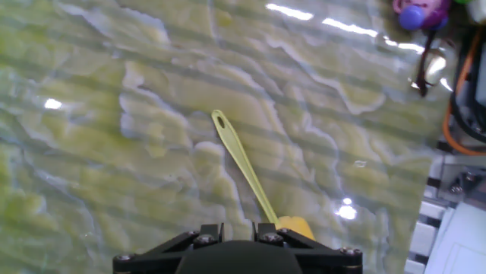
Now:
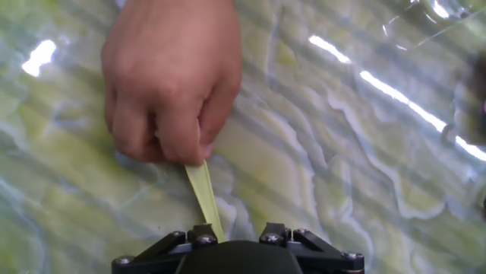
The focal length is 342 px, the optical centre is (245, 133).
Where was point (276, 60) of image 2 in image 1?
[219, 25]
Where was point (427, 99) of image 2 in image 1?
[346, 16]
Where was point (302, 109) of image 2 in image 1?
[250, 56]
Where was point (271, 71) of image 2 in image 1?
[217, 34]
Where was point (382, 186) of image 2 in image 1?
[329, 95]
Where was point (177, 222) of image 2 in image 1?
[182, 168]
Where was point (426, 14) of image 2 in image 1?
out of view
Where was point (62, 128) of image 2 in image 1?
[77, 124]
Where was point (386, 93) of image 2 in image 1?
[312, 23]
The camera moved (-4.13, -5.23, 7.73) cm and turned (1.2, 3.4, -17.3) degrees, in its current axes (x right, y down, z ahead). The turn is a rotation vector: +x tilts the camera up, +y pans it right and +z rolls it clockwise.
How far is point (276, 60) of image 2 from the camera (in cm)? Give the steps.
Match in image 1: (219, 25)
Lens distortion: small
Without the rotation = (219, 25) rotated by (-1.2, -3.4, 17.3) degrees = (231, 27)
Disparity in x = 231 - 276 = -45 px
Pixels from centre = 231 - 245 = -14 px
Depth = (focal length × move right - pixels from centre × move ahead) / disparity = (342 × (-4.13) - (-14) × 7.73) / (-45) = (-1412.46 - (-108.22)) / (-45) = -1304.24 / (-45) = 29.0 cm
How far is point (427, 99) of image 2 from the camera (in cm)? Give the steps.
Match in image 1: (346, 16)
Lens distortion: small
Without the rotation = (346, 16) rotated by (-1.2, -3.4, 17.3) degrees = (352, 57)
Disparity in x = 352 - 427 = -75 px
Pixels from centre = 352 - 245 = 107 px
Depth = (focal length × move right - pixels from centre × move ahead) / disparity = (342 × (-4.13) - 107 × 7.73) / (-75) = (-1412.46 - 827.11) / (-75) = -2239.57 / (-75) = 29.9 cm
